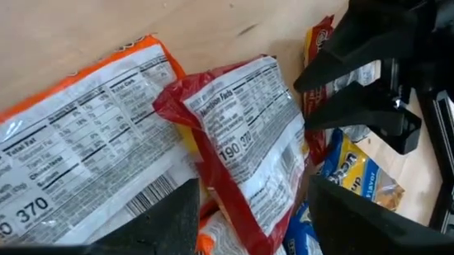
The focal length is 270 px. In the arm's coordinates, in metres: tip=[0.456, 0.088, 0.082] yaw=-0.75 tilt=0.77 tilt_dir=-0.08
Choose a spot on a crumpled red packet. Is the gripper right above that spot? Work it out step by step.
Crumpled red packet: at (243, 141)
Where the gripper would land: (179, 188)
Error right in the picture ~ 0.027 m
Error up in the picture ~ 0.028 m
Picture right, in the arm's axes = (cos(yaw), sin(yaw)) = (cos(-0.75), sin(-0.75)) = (0.732, -0.682)
Picture up, in the arm's axes = (-sin(yaw), cos(yaw)) = (0.682, 0.732)
Move = error right * picture right + error up * picture up = 0.027 * (0.732, -0.682) + 0.028 * (0.682, 0.732) = (0.039, 0.002) m
Goal = tip + move = (0.456, 0.088) + (0.039, 0.002) = (0.495, 0.090) m
Length of the move = sqrt(0.039**2 + 0.002**2) = 0.039 m
Lined up (within 0.02 m)? 0.039 >= 0.02, so no
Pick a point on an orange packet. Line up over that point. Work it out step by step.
Orange packet: at (66, 165)
Where the gripper would land: (179, 188)
Error right in the picture ~ -0.058 m
Error up in the picture ~ 0.013 m
Picture right, in the arm's axes = (cos(yaw), sin(yaw)) = (cos(-0.75), sin(-0.75)) = (0.732, -0.682)
Picture up, in the arm's axes = (-sin(yaw), cos(yaw)) = (0.682, 0.732)
Move = error right * picture right + error up * picture up = -0.058 * (0.732, -0.682) + 0.013 * (0.682, 0.732) = (-0.034, 0.049) m
Goal = tip + move = (0.456, 0.088) + (-0.034, 0.049) = (0.422, 0.137) m
Length of the move = sqrt((-0.034)**2 + 0.049**2) = 0.060 m
Lined up to begin with (within 0.02 m)? 0.060 >= 0.02, so no
